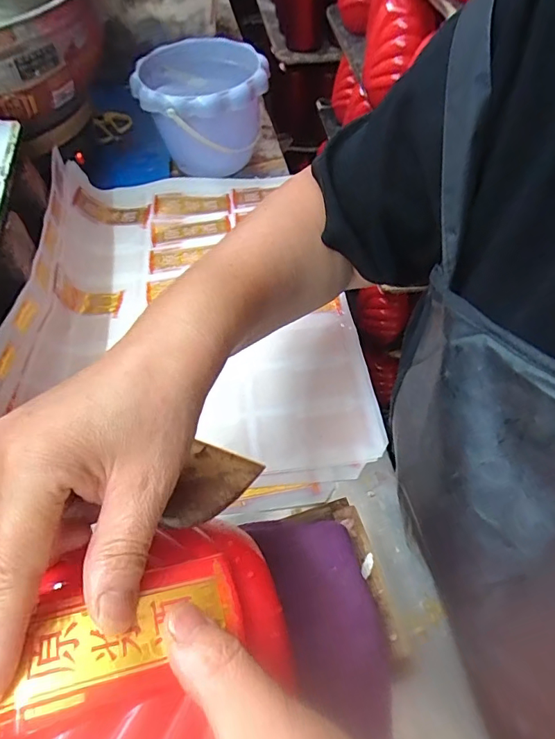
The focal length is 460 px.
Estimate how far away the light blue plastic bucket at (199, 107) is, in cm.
60.8
